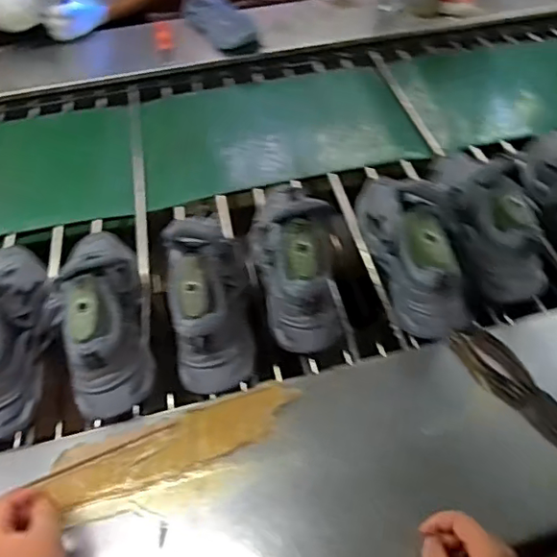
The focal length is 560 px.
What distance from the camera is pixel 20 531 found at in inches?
22.40

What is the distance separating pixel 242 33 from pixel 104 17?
0.418 metres

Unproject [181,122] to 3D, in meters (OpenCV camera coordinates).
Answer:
(-0.211, -0.346, 1.209)

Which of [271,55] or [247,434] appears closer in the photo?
[247,434]

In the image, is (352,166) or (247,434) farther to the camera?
(352,166)

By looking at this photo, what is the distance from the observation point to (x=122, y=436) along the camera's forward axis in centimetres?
69.6

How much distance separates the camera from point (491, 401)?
2.239 feet

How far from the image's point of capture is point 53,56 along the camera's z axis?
1.481m

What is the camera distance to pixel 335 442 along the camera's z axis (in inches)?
26.36

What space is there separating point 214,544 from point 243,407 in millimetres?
147

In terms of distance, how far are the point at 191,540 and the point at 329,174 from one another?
0.666m

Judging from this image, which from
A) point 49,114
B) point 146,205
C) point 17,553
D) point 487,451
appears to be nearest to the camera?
point 17,553

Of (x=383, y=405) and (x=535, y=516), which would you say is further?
(x=383, y=405)

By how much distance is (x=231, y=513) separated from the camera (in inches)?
24.74

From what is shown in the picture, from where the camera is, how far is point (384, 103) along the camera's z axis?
1179 millimetres

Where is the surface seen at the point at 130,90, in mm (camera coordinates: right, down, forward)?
(-347, -443, 1286)

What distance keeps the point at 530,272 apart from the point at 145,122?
0.845 meters

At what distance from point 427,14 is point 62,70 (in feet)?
3.286

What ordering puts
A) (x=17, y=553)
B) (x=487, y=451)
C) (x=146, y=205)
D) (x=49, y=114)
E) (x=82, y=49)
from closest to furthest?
(x=17, y=553) → (x=487, y=451) → (x=146, y=205) → (x=49, y=114) → (x=82, y=49)

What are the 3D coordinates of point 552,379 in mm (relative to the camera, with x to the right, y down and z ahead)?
(378, 137, 768)

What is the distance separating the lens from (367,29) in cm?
148.2

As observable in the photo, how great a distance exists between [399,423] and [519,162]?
590 millimetres

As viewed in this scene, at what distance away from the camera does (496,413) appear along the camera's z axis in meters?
0.672
